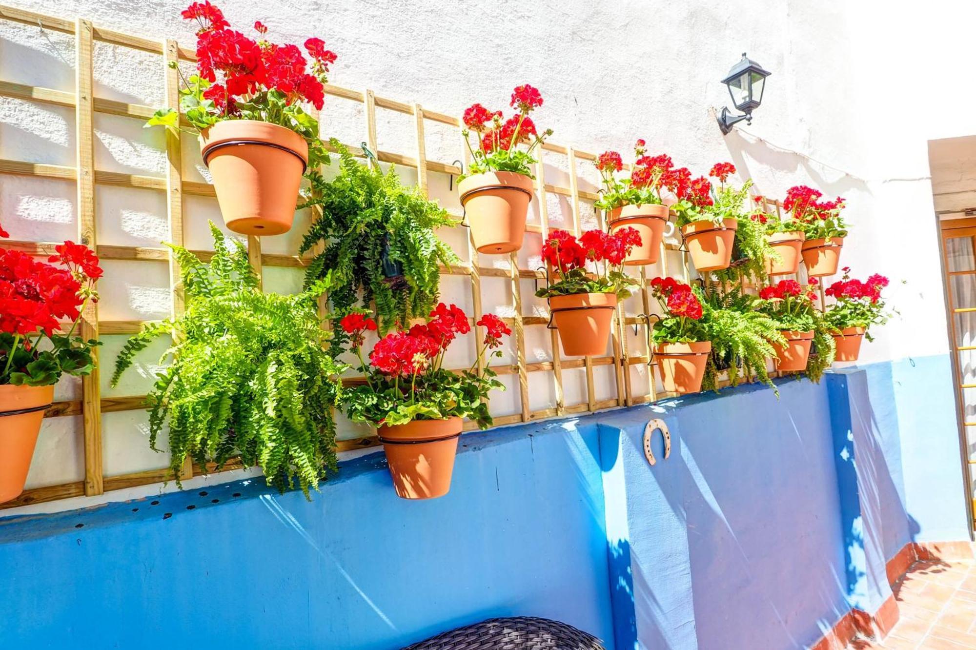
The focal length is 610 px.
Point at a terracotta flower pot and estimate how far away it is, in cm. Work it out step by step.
Location: (254, 173)
Edge pixels: (237, 120), (274, 233)
Size in pixels = √((274 - 237)² + (233 - 120)²) = 119 px
Actual size ≈ 21.9 cm
Distance from the camera = focal length · actual size / size in pixels = 610 · 21.9 / 119 = 112.3 cm
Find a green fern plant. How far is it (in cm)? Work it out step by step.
Location: (242, 374)
Edge pixels: (179, 247), (306, 495)
Size in pixels = √((306 - 179)² + (495 - 247)²) = 279 px
Actual size ≈ 49.9 cm
Distance from the camera = focal length · actual size / size in pixels = 610 · 49.9 / 279 = 109.1 cm
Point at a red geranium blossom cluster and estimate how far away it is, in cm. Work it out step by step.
Location: (421, 339)
Edge pixels: (355, 347), (507, 326)
Size in pixels = √((507 - 355)² + (347 - 326)²) = 153 px
Actual size ≈ 30.4 cm
Distance from the camera = focal length · actual size / size in pixels = 610 · 30.4 / 153 = 121.2 cm
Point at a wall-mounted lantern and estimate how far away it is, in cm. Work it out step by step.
Location: (742, 91)
Edge pixels: (726, 132), (753, 60)
Size in pixels = √((753 - 726)² + (132 - 60)²) = 77 px
Actual size ≈ 30.9 cm
Distance from the camera = focal length · actual size / size in pixels = 610 · 30.9 / 77 = 244.8 cm
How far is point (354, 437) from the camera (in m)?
1.385
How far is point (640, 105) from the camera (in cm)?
224.9
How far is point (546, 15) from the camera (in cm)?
196.9
